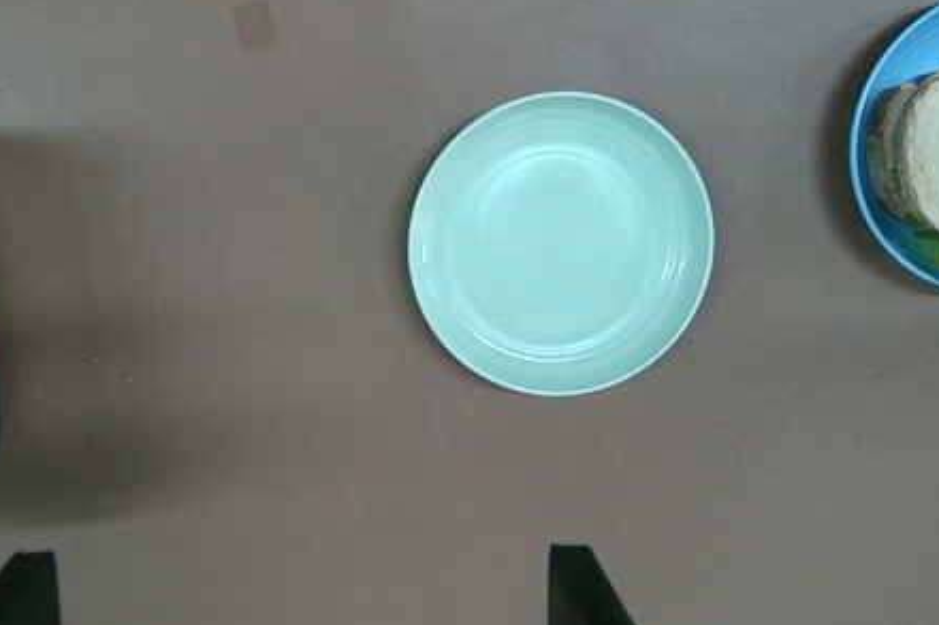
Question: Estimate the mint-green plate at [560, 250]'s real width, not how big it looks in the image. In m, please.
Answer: Roughly 0.198 m

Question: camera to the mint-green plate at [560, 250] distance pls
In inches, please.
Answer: Roughly 21.8 in

